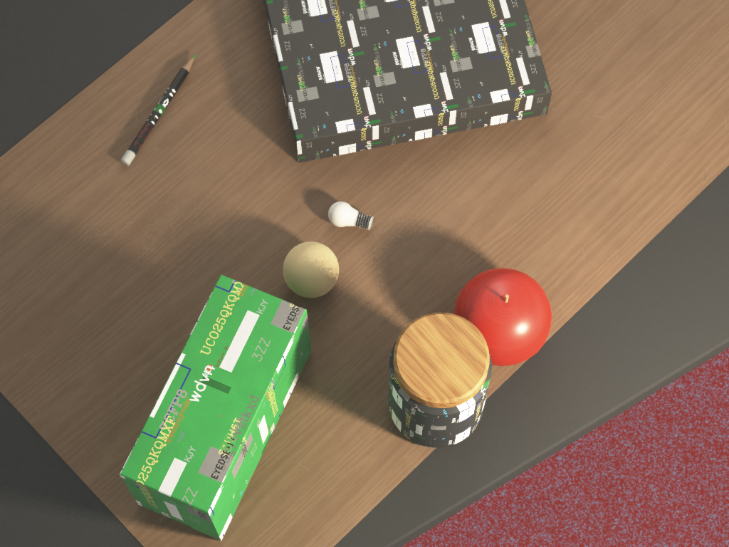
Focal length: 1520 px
greater camera distance (the jar at 438,379, the pencil at 156,113) = The pencil
depth of the ball at 310,269 = 113 centimeters
estimated depth of the box at 218,407 = 104 centimeters
